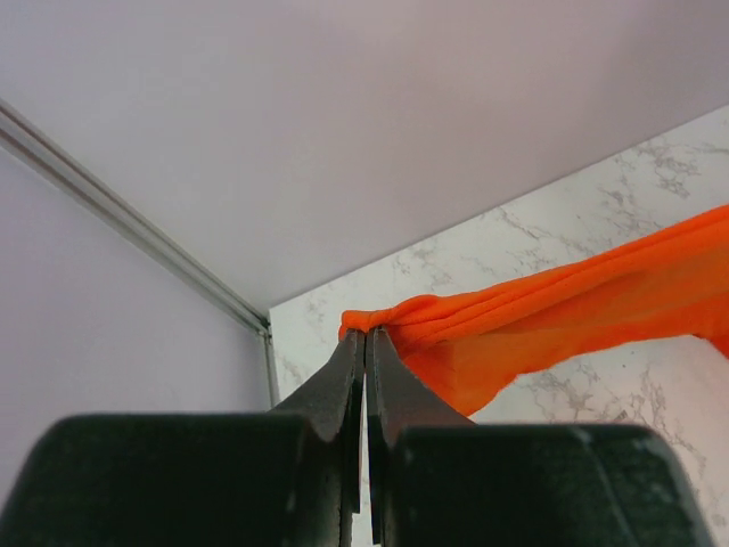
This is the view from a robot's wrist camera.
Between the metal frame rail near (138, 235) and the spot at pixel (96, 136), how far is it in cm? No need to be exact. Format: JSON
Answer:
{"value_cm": 15}
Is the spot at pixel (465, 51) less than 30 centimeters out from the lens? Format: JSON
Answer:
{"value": false}
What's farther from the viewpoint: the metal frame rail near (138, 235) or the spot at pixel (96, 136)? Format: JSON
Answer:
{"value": "metal frame rail near (138, 235)"}
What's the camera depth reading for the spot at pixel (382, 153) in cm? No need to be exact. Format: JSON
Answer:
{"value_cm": 67}
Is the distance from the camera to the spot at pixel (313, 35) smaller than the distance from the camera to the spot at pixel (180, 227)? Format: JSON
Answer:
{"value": true}
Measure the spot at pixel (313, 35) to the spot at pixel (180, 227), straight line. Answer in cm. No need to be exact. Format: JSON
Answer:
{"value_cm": 35}
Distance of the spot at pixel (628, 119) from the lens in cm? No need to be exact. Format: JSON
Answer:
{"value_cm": 73}
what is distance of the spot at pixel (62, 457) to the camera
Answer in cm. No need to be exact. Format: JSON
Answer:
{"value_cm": 3}
